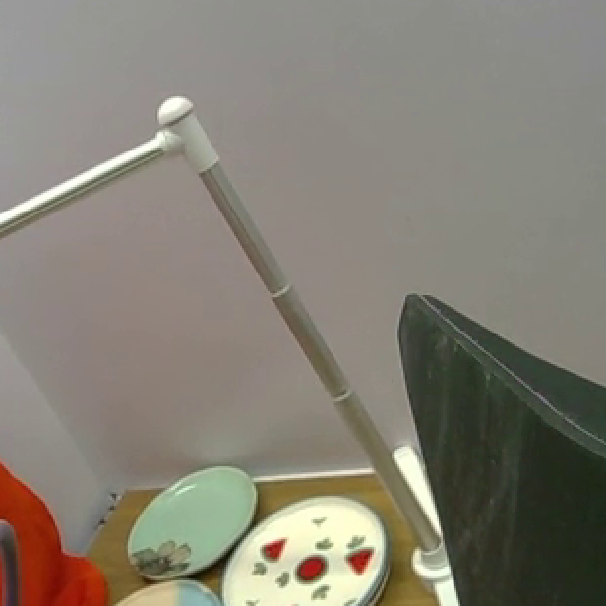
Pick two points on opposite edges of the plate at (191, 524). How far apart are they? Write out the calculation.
Real size ~ 19.5 cm
Opposite edges: (132, 564), (253, 483)
Size in the image = sqrt((253 - 132)**2 + (564 - 483)**2) = 146 px
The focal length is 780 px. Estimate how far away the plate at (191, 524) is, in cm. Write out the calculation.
Distance = focal length * real size / size in the image = 780 * 19.5 / 146 = 104.2 cm
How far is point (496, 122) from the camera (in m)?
0.735
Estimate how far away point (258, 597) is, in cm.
88.0
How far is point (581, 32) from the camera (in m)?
0.669
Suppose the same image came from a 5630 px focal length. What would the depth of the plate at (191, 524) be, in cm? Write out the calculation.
Distance = focal length * real size / size in the image = 5630 * 19.5 / 146 = 752.0 cm
